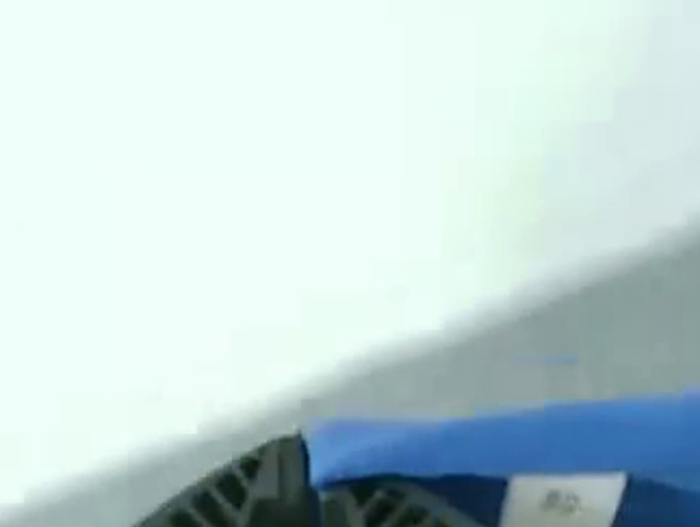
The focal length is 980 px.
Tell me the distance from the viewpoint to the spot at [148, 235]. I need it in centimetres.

approx. 49.7 cm

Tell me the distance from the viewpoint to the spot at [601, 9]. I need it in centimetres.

approx. 44.3 cm

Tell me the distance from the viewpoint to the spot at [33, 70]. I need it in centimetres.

approx. 44.1 cm

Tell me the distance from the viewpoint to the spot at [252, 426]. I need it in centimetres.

approx. 57.4 cm

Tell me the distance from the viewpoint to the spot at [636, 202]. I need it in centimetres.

approx. 50.8 cm

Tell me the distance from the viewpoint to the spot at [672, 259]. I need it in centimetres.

approx. 52.5 cm

